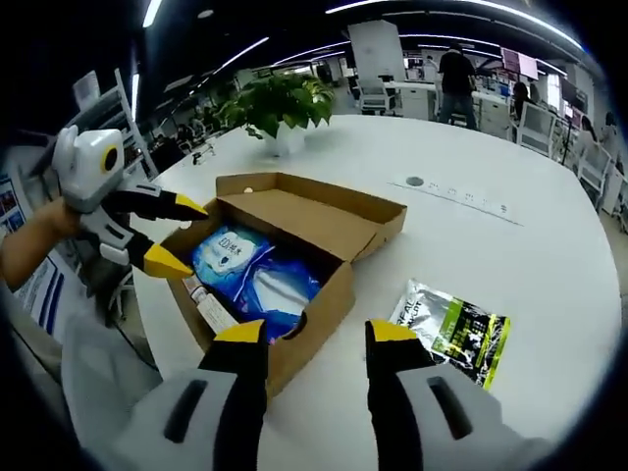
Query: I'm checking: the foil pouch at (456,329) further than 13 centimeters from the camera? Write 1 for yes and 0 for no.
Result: 1
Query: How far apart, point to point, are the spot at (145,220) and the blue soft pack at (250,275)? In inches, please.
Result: About 29.0 inches
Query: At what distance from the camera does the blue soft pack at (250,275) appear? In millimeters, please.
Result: About 249 millimeters
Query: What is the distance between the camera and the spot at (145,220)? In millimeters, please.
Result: About 642 millimeters
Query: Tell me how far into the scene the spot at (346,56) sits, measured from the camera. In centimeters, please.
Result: About 400.2 centimeters
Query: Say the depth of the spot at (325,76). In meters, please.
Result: About 4.741 meters
